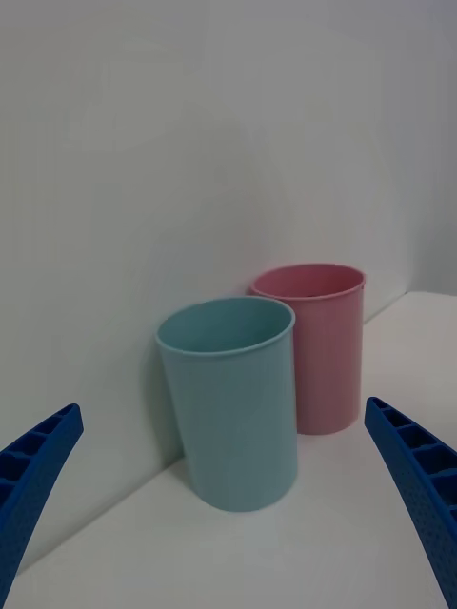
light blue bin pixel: [233, 400]
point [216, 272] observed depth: 54.2 centimetres
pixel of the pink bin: [318, 347]
